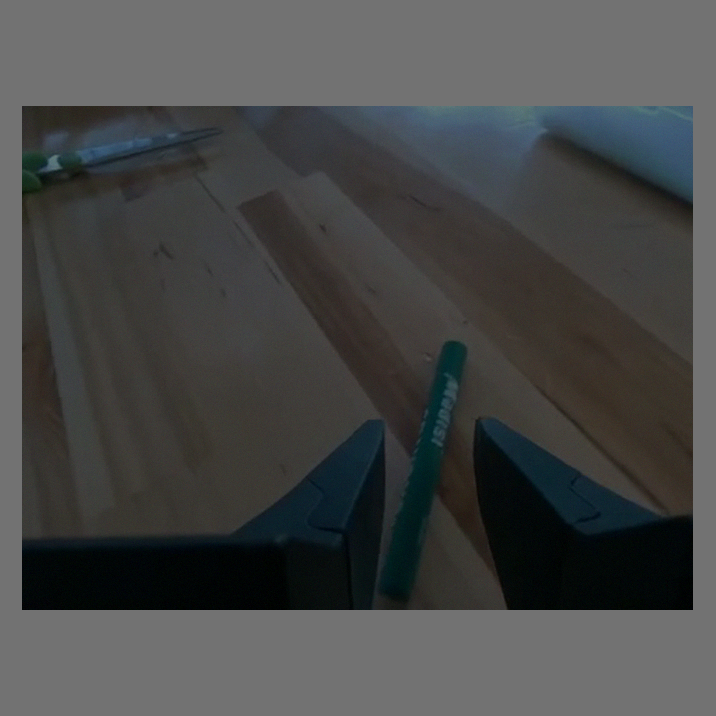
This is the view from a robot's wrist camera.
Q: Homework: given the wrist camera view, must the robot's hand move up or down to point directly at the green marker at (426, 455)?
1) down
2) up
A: 1
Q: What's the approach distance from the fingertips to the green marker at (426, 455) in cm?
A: 1.1cm
